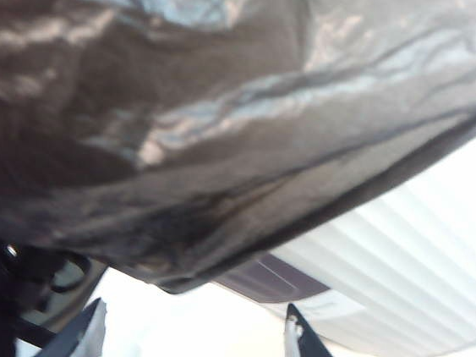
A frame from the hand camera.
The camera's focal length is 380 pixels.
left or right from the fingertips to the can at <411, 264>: right
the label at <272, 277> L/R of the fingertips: right
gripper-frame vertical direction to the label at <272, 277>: down
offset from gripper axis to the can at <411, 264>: 7.9 cm right; 3.5 cm down
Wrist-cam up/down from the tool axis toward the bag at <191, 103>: up
